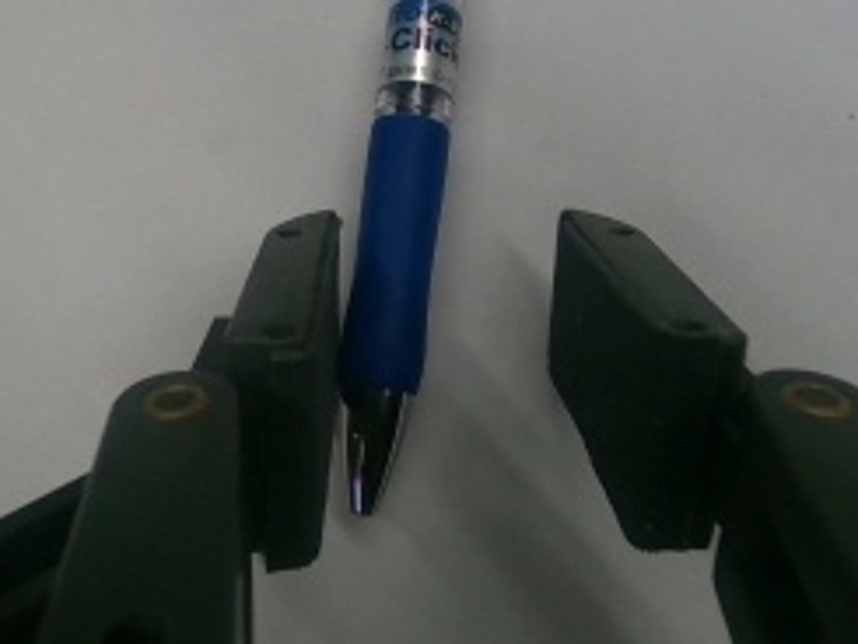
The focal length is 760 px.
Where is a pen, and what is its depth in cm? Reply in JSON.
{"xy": [383, 355], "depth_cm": 9.9}
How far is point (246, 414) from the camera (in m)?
0.07
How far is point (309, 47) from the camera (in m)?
0.12
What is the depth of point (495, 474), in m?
0.10
